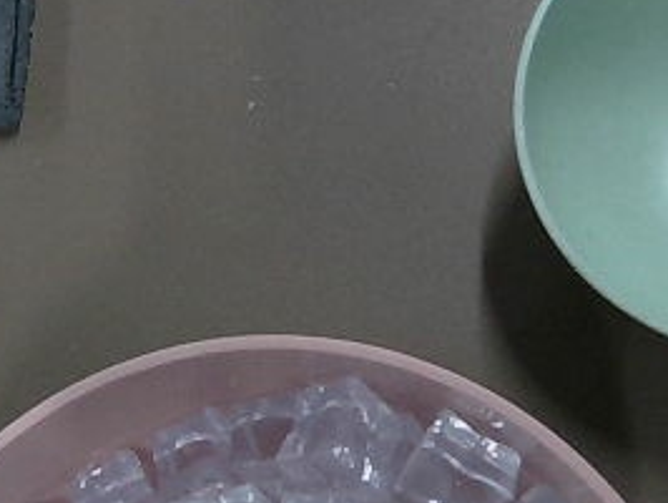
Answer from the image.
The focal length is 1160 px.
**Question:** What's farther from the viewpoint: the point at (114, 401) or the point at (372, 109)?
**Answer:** the point at (372, 109)

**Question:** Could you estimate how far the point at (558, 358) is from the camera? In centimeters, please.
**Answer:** 35.1 centimeters

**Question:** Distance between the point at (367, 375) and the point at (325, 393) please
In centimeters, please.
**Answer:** 1.3 centimeters

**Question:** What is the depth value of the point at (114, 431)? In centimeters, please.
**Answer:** 28.9 centimeters

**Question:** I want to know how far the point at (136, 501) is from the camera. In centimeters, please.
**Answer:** 30.0 centimeters

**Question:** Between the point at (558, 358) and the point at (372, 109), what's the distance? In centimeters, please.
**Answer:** 10.0 centimeters

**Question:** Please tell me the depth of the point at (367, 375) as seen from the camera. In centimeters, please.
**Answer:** 27.5 centimeters

